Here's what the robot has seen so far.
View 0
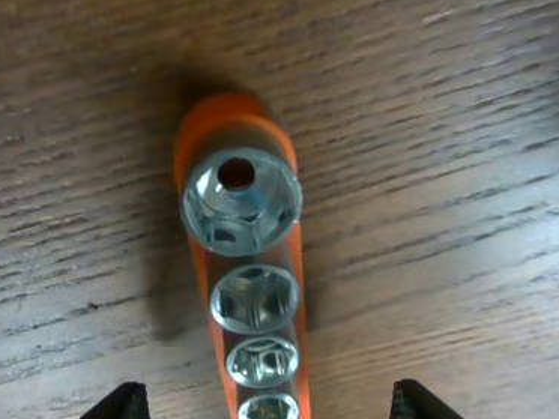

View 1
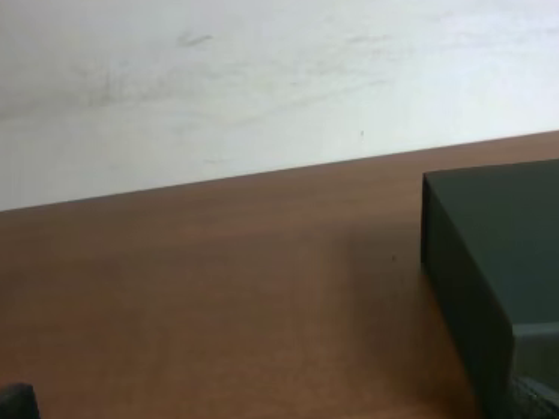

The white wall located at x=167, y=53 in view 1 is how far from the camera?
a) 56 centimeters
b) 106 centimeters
a
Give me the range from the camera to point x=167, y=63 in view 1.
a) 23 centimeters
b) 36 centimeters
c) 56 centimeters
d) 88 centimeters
c
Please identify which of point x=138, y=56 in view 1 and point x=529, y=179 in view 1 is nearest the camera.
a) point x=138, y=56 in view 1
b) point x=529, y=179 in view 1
b
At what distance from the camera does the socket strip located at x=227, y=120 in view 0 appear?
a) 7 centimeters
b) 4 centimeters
a
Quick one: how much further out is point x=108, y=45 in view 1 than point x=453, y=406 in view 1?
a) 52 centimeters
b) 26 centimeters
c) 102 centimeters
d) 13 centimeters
b
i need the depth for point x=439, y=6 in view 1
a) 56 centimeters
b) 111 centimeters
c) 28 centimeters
a
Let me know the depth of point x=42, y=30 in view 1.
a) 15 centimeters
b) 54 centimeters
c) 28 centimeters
b
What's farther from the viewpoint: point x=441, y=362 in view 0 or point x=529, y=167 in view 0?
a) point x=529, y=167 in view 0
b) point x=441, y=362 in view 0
b
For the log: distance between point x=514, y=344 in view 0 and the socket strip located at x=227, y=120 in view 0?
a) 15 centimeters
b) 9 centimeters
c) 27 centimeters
b
